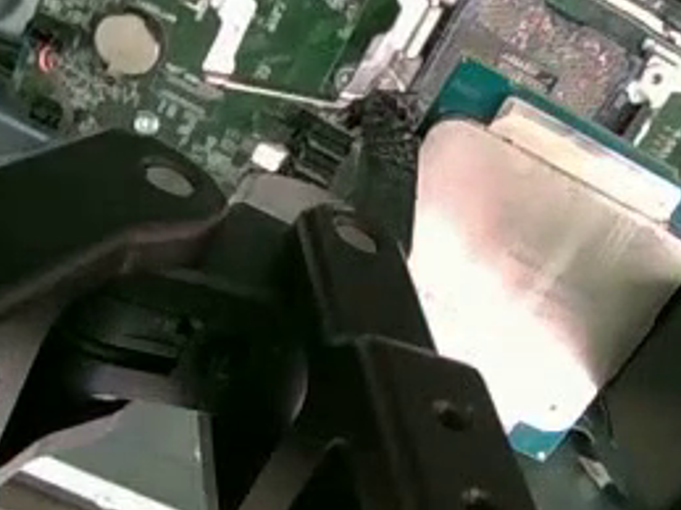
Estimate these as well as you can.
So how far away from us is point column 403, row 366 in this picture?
Roughly 9 centimeters.
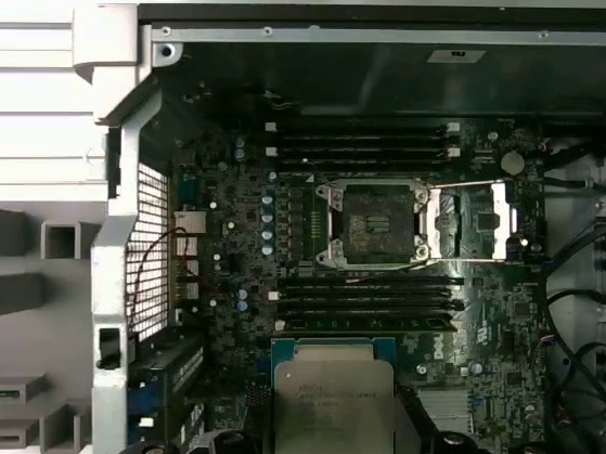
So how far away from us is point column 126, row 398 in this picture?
Roughly 20 centimeters.
